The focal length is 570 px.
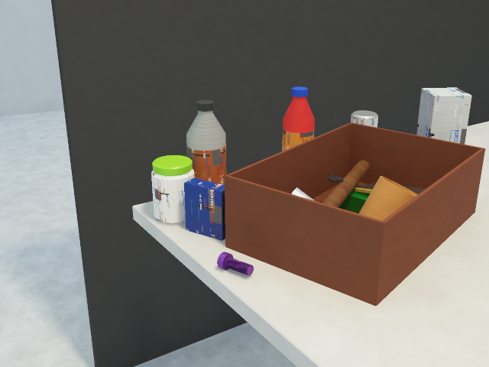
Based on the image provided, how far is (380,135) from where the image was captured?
109.2 centimetres

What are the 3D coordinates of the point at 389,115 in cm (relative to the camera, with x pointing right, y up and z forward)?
(46.3, 21.6, 183.1)

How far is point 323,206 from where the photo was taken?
0.756 metres

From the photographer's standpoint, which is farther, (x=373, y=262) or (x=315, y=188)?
(x=315, y=188)

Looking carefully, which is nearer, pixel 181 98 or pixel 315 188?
pixel 315 188

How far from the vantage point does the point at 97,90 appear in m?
1.279

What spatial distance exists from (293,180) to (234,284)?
272 millimetres

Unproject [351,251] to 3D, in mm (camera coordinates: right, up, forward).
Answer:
(139, -89, 749)

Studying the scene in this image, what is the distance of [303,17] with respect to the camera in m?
1.527

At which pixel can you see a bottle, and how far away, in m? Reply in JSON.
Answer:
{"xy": [207, 144], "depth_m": 0.983}

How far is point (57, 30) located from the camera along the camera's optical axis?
1192 mm

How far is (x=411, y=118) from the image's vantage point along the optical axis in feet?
6.217

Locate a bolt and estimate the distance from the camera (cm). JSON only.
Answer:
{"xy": [233, 264], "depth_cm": 81.8}

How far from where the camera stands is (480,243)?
35.93 inches

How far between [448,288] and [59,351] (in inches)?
48.04

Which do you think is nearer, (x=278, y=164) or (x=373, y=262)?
(x=373, y=262)

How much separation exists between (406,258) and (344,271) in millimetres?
96

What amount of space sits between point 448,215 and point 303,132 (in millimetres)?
310

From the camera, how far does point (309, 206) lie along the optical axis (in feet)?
2.531
